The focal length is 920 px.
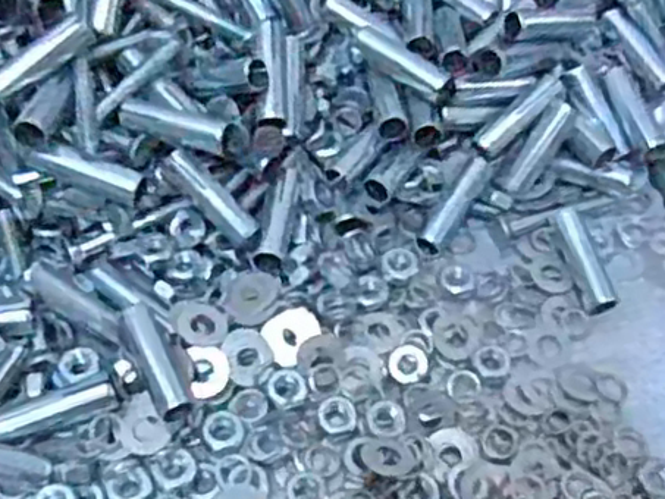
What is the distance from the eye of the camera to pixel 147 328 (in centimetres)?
29.3

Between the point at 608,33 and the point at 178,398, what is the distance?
230 millimetres

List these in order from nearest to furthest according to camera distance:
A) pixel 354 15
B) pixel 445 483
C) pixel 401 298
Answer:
pixel 445 483, pixel 401 298, pixel 354 15

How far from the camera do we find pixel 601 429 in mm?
300

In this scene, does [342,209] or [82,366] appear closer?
[82,366]

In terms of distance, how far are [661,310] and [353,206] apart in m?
0.118

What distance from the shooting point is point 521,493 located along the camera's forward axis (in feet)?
0.927

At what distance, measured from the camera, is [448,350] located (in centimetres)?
31.3

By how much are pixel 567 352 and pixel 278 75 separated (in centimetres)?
14.1

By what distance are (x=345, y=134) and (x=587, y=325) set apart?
11.4 cm

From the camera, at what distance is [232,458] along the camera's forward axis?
28.4 centimetres

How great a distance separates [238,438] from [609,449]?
118 mm

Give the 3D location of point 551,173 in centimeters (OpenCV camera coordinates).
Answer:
(8.4, -2.9, 35.4)

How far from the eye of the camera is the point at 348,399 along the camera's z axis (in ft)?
0.985

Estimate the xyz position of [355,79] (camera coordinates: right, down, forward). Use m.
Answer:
(0.009, -0.065, 0.356)

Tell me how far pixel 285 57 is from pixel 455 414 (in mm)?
142

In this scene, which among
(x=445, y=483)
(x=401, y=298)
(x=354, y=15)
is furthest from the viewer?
(x=354, y=15)

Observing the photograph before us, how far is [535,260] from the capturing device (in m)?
0.339

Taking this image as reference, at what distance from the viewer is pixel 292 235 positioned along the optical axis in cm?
33.2

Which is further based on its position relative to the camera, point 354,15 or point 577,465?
point 354,15

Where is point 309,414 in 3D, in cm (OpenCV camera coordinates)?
(-0.8, 5.3, 29.6)

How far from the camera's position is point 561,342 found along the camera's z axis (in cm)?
32.1

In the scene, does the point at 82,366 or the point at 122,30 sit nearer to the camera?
the point at 82,366
